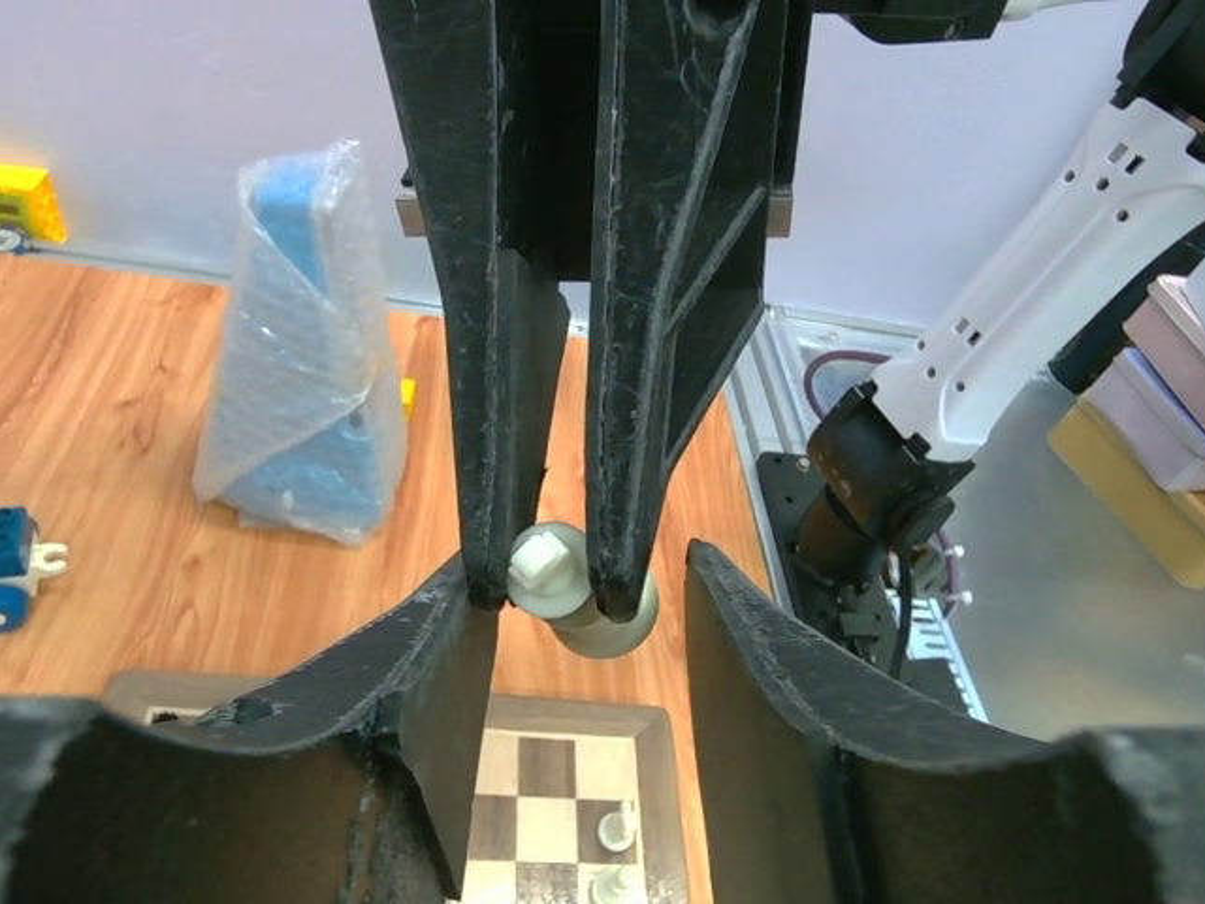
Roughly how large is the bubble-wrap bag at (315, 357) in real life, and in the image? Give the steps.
Physical size ~ 22.5 cm
Edge pixels: (290, 526), (349, 141)
Size in the image = sqrt((349 - 290)**2 + (526 - 141)**2) = 389 px
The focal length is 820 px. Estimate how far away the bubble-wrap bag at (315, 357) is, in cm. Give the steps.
Distance from the camera = focal length * physical size / size in the image = 820 * 22.5 / 389 = 47.4 cm
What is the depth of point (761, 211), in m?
0.142
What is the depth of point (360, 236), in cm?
42.4
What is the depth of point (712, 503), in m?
0.605
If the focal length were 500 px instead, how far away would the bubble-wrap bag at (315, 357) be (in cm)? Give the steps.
Distance from the camera = focal length * physical size / size in the image = 500 * 22.5 / 389 = 28.9 cm
